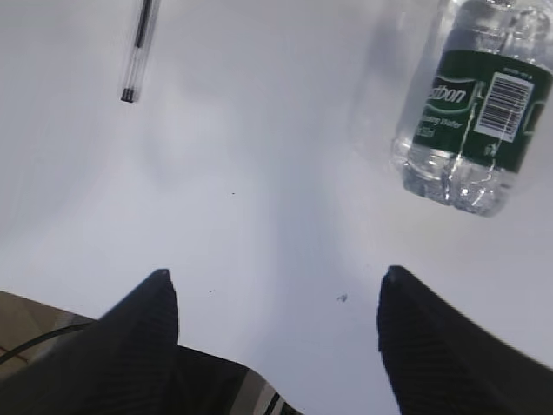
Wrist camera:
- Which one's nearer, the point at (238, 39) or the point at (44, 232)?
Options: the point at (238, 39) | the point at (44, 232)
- the point at (238, 39)
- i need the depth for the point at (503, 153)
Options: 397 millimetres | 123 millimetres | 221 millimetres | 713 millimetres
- 221 millimetres
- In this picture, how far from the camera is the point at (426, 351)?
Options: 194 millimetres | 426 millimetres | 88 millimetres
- 88 millimetres
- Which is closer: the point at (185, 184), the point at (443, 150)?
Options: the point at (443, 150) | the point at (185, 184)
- the point at (443, 150)
